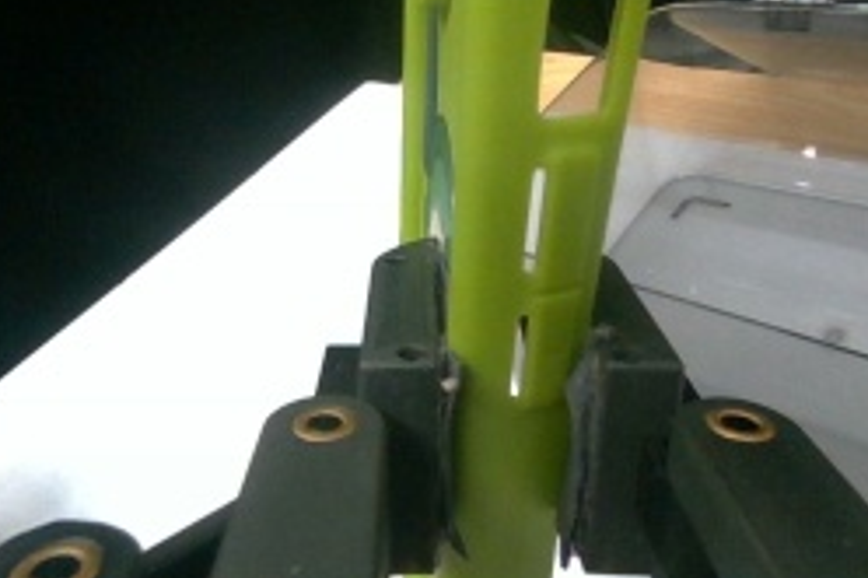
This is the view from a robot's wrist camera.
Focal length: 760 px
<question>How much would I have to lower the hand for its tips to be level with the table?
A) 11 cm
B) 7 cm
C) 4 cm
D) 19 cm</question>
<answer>D) 19 cm</answer>
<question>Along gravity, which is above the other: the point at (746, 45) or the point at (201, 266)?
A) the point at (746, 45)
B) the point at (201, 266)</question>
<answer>A) the point at (746, 45)</answer>
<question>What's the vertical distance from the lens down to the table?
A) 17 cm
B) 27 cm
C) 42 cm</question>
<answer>B) 27 cm</answer>
